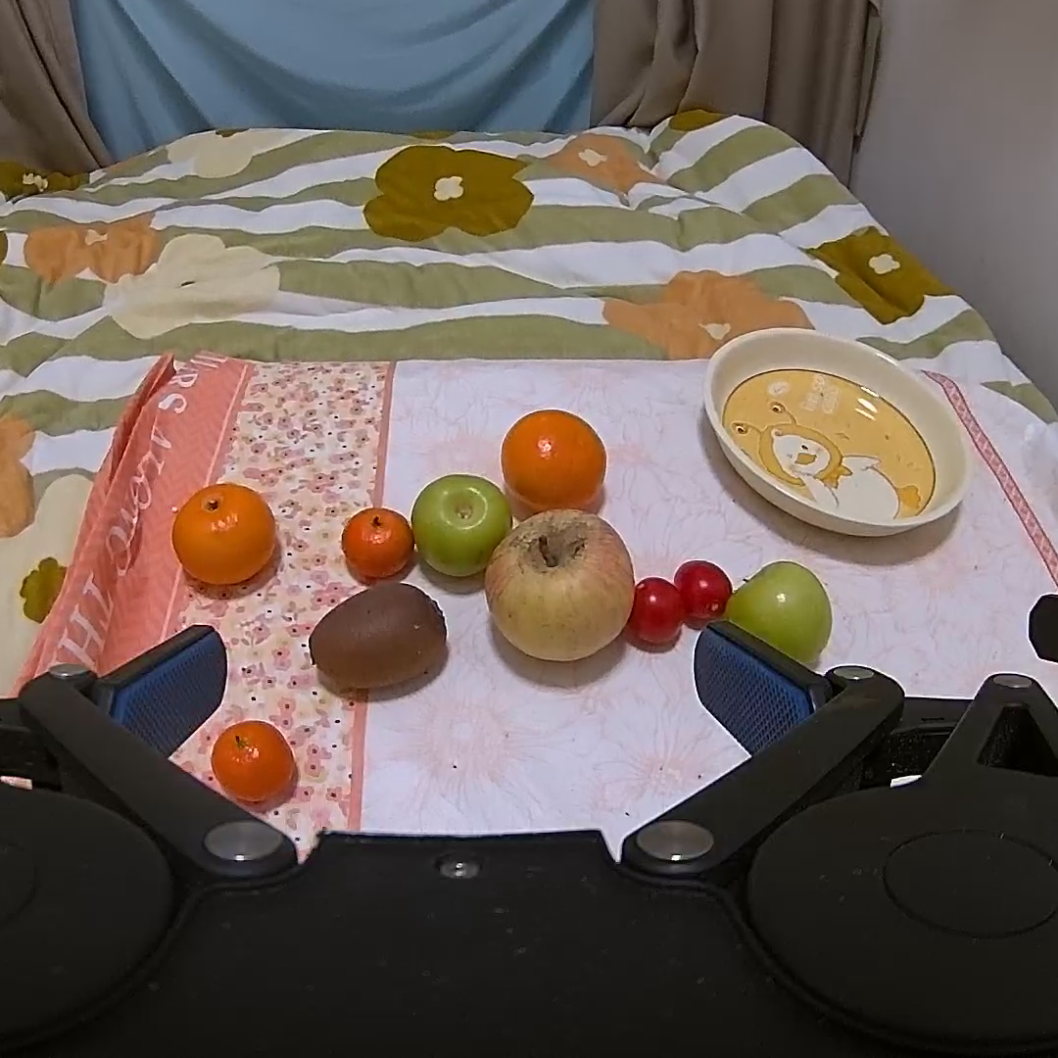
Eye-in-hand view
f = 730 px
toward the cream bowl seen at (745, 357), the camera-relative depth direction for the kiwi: farther
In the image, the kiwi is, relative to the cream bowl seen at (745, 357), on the left.
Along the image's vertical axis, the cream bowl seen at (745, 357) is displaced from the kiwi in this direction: up.
